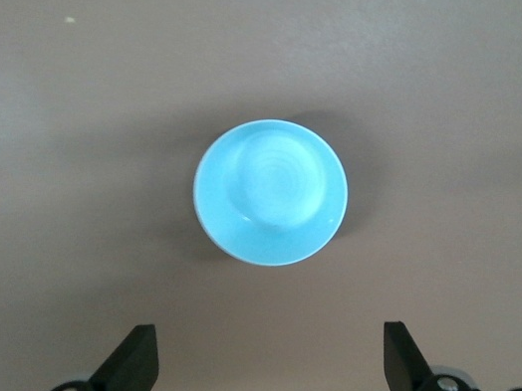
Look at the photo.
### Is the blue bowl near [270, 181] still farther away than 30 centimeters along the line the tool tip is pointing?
no

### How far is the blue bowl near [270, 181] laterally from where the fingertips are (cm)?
left: 1.1

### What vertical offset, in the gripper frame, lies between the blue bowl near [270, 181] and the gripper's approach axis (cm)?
up: 4.6

